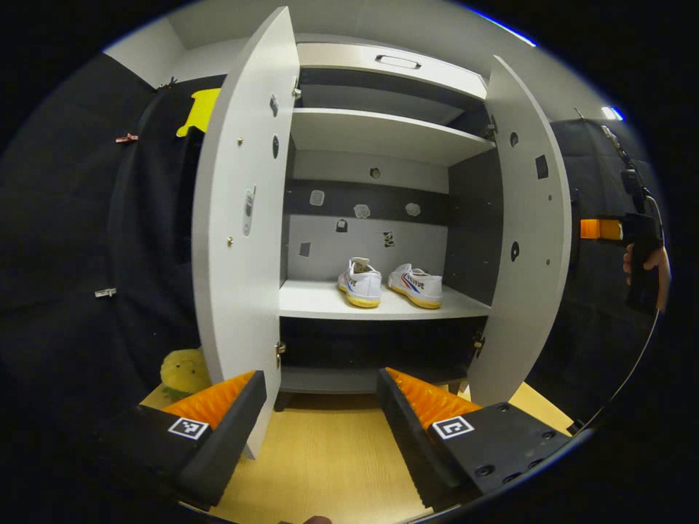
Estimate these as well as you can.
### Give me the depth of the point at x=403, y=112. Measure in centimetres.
57.9 cm

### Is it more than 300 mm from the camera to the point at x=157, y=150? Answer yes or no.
yes

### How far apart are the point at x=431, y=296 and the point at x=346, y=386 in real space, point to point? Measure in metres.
0.274 m

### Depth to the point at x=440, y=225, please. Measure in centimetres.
70.3 cm

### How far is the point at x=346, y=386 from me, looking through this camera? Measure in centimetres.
42.0 cm

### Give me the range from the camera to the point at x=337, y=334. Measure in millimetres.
669 mm

